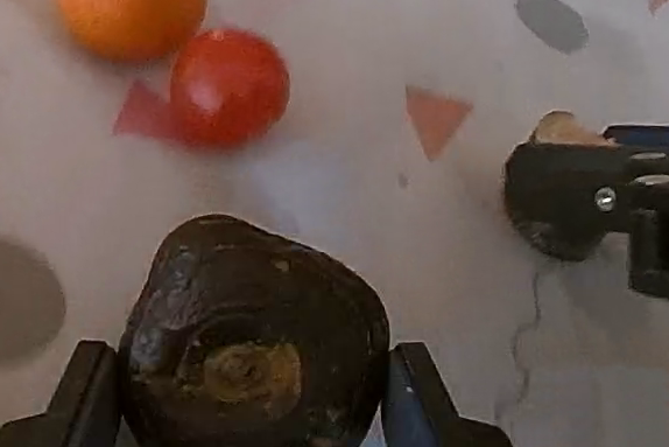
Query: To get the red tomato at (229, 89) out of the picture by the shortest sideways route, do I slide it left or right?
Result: left
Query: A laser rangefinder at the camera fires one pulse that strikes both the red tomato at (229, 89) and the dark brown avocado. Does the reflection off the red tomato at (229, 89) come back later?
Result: yes
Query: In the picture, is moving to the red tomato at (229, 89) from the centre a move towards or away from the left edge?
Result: towards
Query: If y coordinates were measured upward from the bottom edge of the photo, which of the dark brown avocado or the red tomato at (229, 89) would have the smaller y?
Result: the dark brown avocado
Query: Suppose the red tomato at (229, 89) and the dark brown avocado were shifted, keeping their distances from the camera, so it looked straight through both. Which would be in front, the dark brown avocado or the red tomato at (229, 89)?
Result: the dark brown avocado
